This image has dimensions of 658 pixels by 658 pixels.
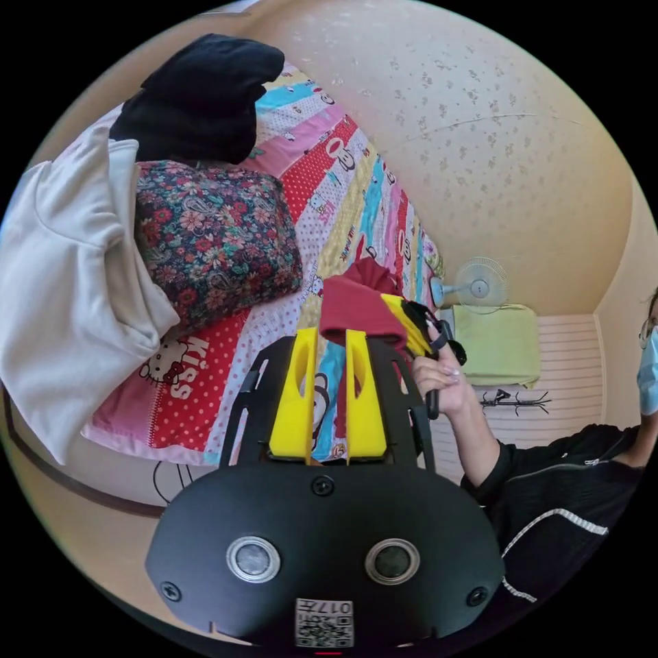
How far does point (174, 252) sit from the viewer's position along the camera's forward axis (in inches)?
7.36

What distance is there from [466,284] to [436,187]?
0.749 meters

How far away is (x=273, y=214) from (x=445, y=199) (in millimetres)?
1378

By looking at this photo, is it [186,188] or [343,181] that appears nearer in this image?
[186,188]

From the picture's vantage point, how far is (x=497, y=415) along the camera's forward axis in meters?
1.707

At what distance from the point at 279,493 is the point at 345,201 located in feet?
2.456

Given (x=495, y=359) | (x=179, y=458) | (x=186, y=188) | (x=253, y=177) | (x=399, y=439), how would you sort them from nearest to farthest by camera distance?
(x=399, y=439)
(x=186, y=188)
(x=179, y=458)
(x=253, y=177)
(x=495, y=359)

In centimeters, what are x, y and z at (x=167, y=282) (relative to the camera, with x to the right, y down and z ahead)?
(-20.5, -6.7, 18.4)

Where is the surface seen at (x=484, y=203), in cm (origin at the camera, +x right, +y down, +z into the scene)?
(109.7, -95.3, 92.4)

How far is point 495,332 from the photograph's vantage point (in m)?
1.790

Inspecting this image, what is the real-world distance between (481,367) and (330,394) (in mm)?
2116

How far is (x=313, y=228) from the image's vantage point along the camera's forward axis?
470 millimetres

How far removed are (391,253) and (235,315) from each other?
806 millimetres

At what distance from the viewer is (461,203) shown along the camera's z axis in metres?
1.013

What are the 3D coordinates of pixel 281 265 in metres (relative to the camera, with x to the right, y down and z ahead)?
(-0.094, -0.131, 0.340)

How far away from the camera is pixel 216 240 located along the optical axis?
22.9 cm

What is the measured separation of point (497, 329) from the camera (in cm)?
178.8

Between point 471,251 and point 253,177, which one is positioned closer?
point 253,177

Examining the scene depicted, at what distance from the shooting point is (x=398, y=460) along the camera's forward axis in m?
0.057

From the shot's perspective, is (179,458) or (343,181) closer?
(179,458)

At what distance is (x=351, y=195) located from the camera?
24.42 inches

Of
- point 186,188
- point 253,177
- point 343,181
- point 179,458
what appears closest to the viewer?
point 186,188

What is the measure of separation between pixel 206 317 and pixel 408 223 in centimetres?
132.3
